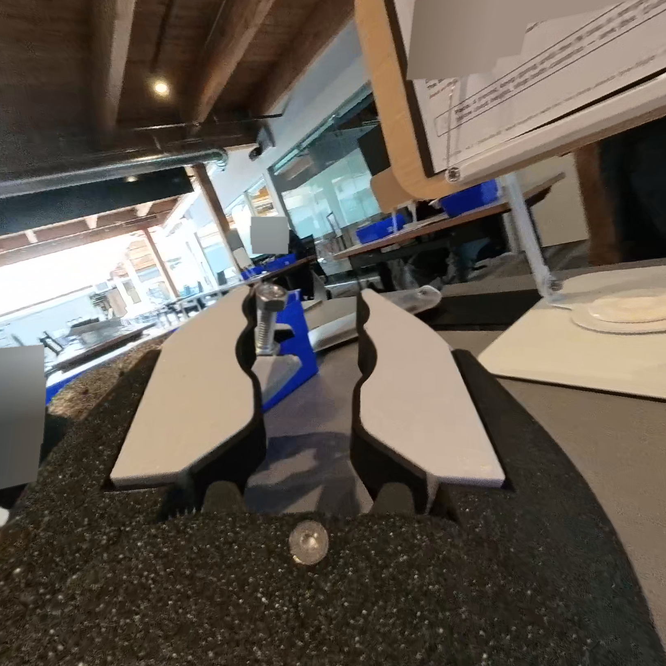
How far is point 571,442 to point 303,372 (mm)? 254 millimetres
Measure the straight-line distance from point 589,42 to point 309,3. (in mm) 5068 millimetres
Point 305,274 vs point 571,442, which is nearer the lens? point 571,442
